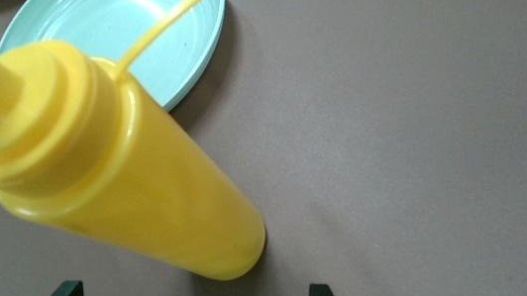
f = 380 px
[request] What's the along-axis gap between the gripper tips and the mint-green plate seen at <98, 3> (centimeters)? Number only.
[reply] 18.6
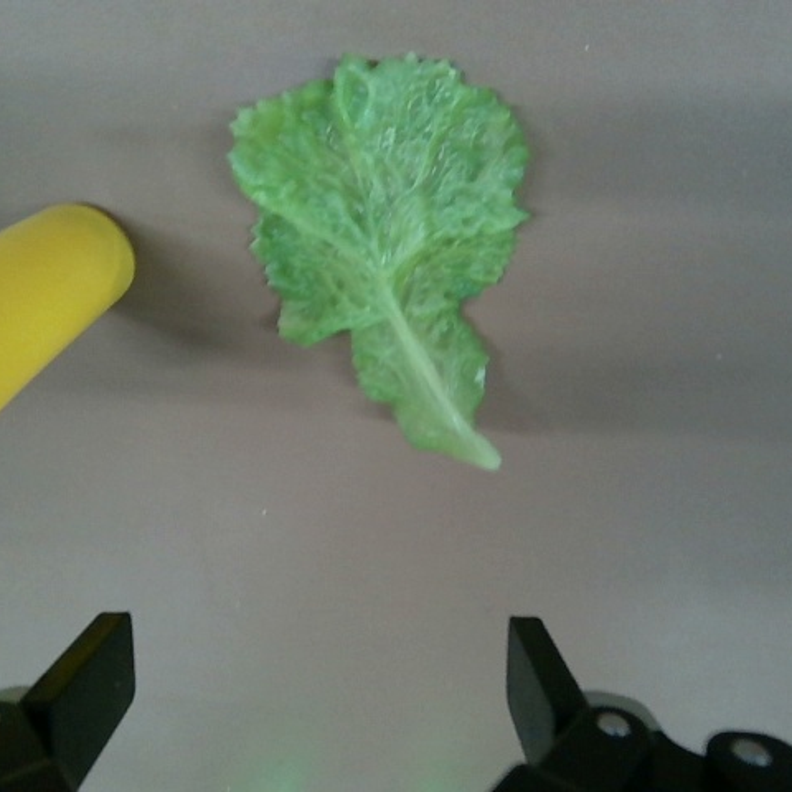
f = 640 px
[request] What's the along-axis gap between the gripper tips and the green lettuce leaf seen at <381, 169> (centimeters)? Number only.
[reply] 9.5
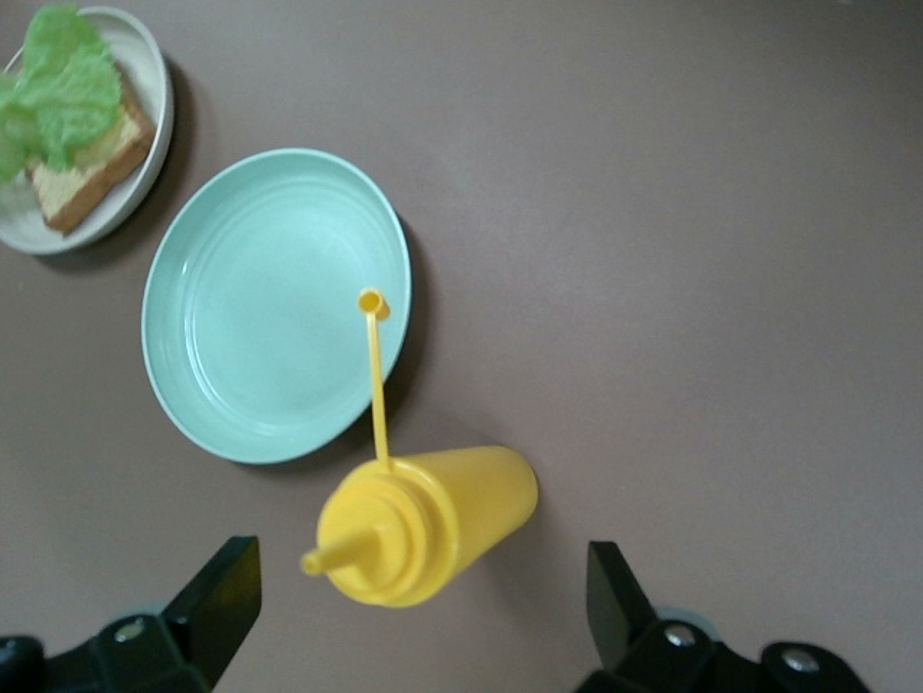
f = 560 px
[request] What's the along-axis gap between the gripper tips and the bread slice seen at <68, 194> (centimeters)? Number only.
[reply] 28.2
